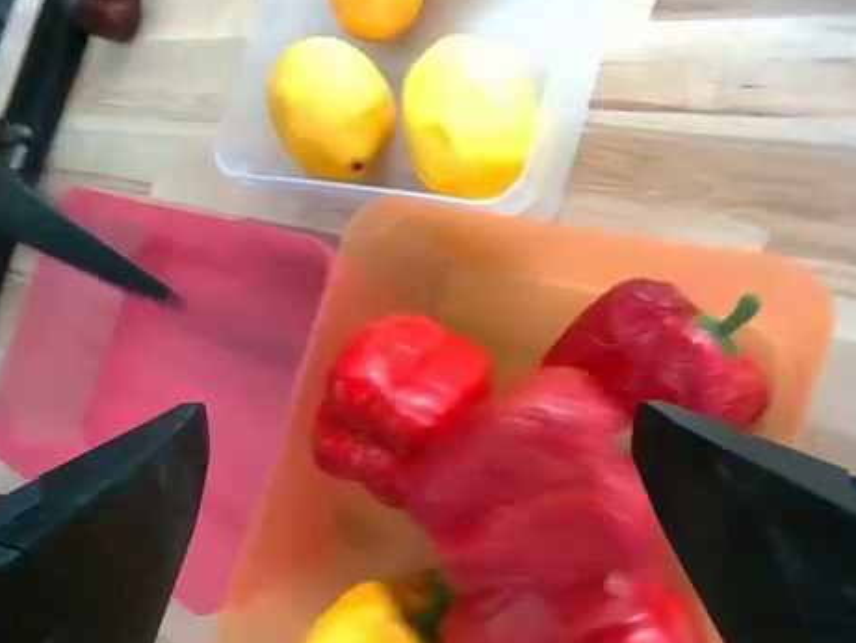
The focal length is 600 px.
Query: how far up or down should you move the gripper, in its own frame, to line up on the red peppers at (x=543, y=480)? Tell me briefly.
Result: Move 6 cm down.
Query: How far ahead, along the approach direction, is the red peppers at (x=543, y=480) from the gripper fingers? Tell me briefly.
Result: 6 cm forward.
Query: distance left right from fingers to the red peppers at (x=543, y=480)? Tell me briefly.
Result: It's 4 cm right.
